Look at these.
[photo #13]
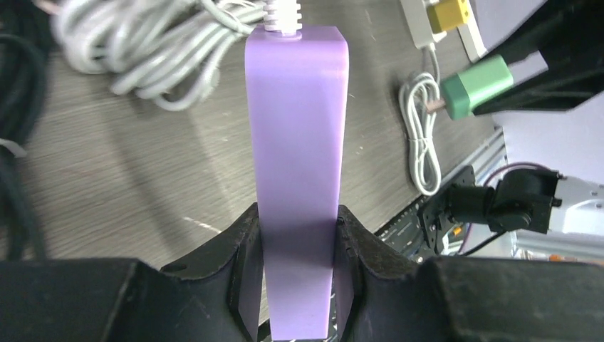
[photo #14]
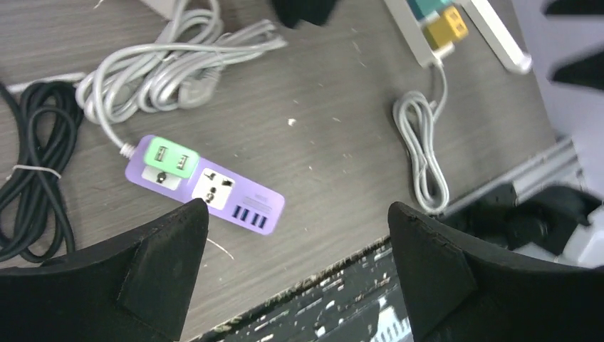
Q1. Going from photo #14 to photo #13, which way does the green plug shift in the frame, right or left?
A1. right

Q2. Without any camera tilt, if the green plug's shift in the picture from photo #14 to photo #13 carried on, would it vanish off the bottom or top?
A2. top

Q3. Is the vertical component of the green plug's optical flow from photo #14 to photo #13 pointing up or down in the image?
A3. up

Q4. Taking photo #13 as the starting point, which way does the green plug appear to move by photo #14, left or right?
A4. left

